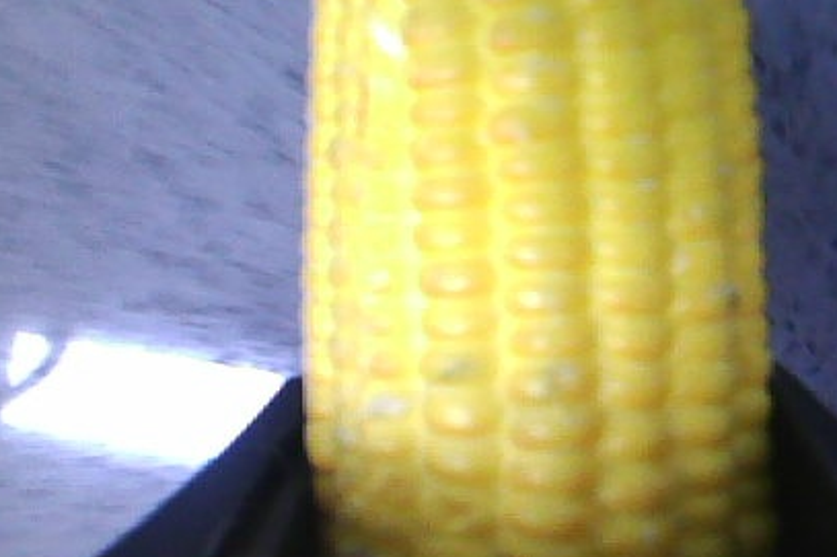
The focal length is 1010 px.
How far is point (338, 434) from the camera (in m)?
0.087
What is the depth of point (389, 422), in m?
0.083
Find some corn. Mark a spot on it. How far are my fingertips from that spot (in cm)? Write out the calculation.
Where the fingertips would meet: at (539, 447), depth ≈ 11.7 cm
Corn: at (535, 325), depth ≈ 8.0 cm
Ahead = object depth - fingertip depth = 8.0 - 11.7 = -3.7 cm
Right of the fingertips ≈ -0.1 cm
Down from the fingertips ≈ -2.0 cm
Total distance = √(ahead² + right² + down²) = √((-3.7)² + (-0.1)² + (-2.0)²) = 4.2 cm
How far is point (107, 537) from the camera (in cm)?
18.3
